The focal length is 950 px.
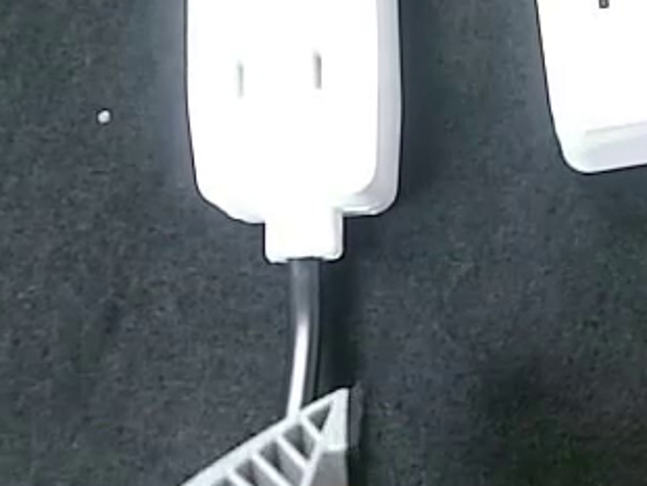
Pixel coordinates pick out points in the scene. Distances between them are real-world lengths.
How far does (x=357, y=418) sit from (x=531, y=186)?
0.045 m

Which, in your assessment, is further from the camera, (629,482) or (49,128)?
(49,128)

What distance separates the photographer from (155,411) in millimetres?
156

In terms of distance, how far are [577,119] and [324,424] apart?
0.172 feet

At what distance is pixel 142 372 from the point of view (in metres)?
0.158

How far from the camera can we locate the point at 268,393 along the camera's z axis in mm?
151

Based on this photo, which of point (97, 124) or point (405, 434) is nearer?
point (405, 434)

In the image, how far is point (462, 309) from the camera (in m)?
0.145

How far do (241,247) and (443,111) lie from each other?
40mm

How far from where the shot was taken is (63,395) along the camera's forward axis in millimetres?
161

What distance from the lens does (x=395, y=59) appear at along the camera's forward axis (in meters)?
0.145

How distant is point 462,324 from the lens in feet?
0.475

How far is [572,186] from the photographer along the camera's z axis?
144 millimetres

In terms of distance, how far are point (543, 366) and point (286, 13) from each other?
6.4 cm

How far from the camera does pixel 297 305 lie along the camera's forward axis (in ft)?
0.482

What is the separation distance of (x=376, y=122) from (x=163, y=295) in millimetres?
49

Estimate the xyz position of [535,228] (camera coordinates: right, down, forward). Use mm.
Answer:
(33, -2, 144)

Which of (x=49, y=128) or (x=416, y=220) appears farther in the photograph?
(x=49, y=128)

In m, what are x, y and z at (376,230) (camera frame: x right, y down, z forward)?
(0.008, -0.002, 0.151)

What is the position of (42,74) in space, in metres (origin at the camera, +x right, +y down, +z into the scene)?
(-0.049, -0.030, 0.173)
